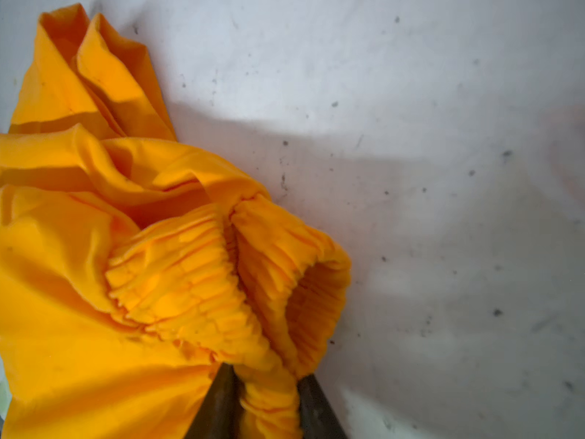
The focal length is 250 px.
Find the distance between the spot at pixel (449, 153) and the camera. No need to be exact.
approximately 8cm
how far away is the spot at pixel (175, 28) from the camera in this shot
No need to be exact.
approximately 12cm
What distance is the spot at pixel (119, 386) from the camera at? No need to be exact.
approximately 10cm
Need depth of the spot at pixel (548, 109) from the camera. No need to be exact.
approximately 8cm
The spot at pixel (403, 227) is how far from the camera? No need to be exact.
approximately 9cm
Depth of the spot at pixel (501, 109) from the viewer? No need to be exact.
approximately 8cm
